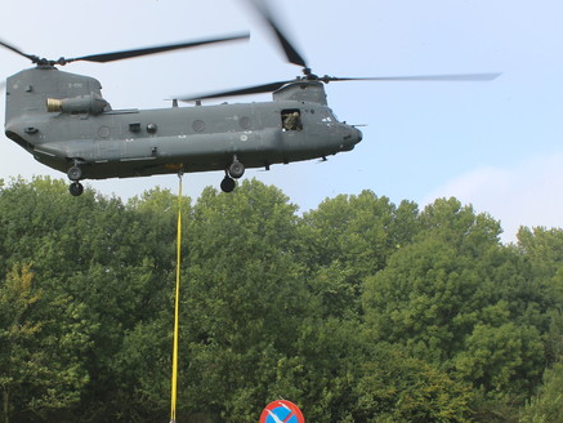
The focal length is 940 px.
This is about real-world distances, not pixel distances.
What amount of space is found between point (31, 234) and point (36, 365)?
22.9 feet

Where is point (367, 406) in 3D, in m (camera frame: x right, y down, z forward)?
(3.64, 8.29, 40.71)

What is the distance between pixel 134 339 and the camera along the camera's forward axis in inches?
1550

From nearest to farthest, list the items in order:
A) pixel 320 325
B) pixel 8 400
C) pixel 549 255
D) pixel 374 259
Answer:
pixel 8 400 < pixel 320 325 < pixel 374 259 < pixel 549 255

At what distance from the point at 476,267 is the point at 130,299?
21569 mm

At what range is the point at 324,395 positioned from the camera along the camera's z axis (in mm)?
39713

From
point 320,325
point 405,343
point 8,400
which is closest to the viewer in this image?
point 8,400

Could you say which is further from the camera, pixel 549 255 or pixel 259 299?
pixel 549 255

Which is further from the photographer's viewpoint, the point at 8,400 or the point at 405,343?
the point at 405,343

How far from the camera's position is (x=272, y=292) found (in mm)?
41004

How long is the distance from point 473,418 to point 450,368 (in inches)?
158

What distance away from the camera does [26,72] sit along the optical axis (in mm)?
17074

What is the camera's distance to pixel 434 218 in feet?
225

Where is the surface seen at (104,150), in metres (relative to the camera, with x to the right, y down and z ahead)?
(-3.10, -1.08, 16.40)

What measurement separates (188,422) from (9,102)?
24340mm

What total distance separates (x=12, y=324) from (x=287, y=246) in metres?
28.7

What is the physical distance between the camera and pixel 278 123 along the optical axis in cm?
1720

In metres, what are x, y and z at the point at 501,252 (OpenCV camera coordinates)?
(13.38, 2.48, 59.31)

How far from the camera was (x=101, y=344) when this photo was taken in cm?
3989

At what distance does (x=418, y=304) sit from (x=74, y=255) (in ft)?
63.0

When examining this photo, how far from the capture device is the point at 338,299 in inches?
2353

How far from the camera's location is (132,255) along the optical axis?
142ft
